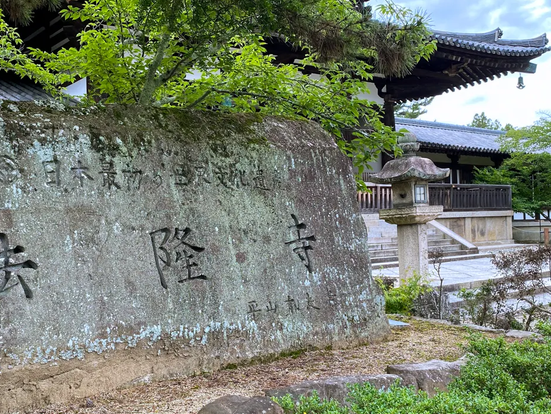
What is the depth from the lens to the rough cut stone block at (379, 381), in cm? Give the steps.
Opposite edges: (358, 381), (402, 379)
True size parallel to the image plane ≈ 30.3 cm
Size in the image = √((402 - 358)² + (381 - 379)²) = 44 px
Focal length ≈ 520 px
Depth = focal length × true size / size in the image = 520 × 30.3 / 44 = 358.1 cm
